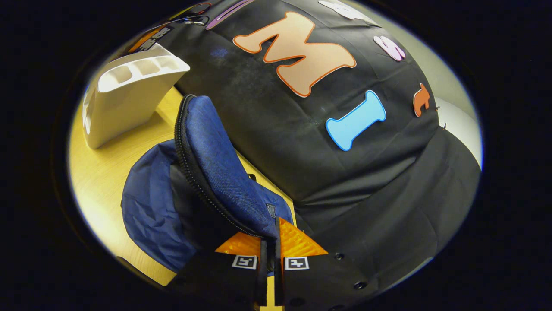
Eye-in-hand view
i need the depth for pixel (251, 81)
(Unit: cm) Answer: It's 41.9 cm away.
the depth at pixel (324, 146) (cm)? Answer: Close to 53.7 cm.
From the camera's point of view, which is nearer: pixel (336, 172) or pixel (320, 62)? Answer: Pixel (320, 62) is nearer.
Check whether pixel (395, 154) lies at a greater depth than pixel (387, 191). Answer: no
